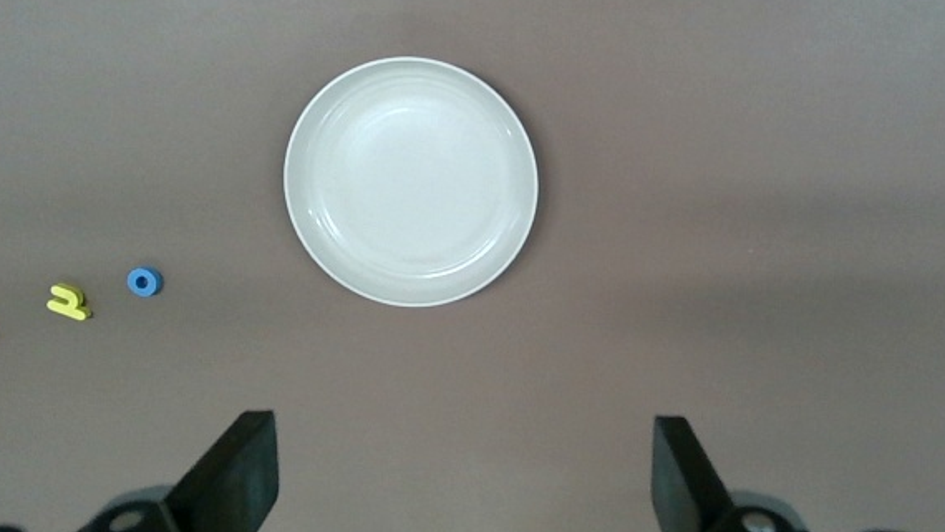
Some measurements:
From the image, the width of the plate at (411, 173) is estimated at 20 cm.
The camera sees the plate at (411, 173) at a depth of 52 cm.
